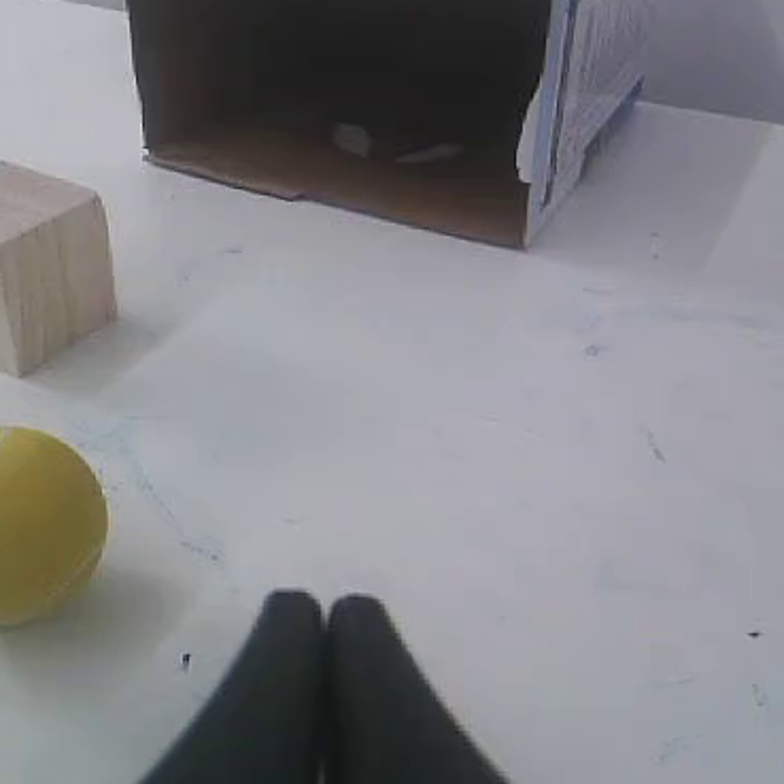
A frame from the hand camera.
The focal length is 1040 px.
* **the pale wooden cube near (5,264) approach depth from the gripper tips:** 0.306 meters
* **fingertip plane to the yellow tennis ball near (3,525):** 0.169 meters
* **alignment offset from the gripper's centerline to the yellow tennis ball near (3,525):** 0.090 meters to the left / 0.072 meters down
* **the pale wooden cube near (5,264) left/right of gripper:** Left
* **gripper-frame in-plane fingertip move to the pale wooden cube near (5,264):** 0.123 meters to the left / 0.028 meters down
